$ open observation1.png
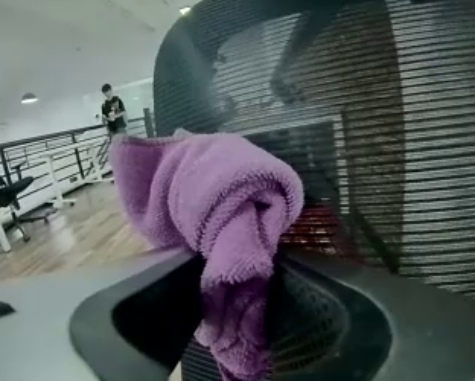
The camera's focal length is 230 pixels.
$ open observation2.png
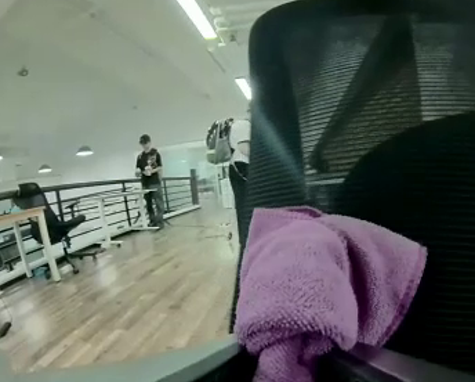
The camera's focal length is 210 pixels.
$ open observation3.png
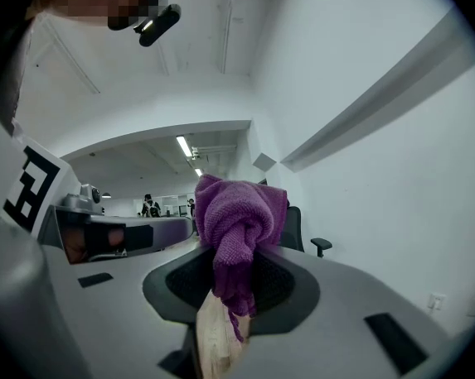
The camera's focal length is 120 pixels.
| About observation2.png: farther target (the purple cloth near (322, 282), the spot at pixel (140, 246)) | The spot at pixel (140, 246) |
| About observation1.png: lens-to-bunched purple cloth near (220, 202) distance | 9 cm |
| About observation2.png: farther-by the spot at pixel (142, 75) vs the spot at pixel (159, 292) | 278 cm |
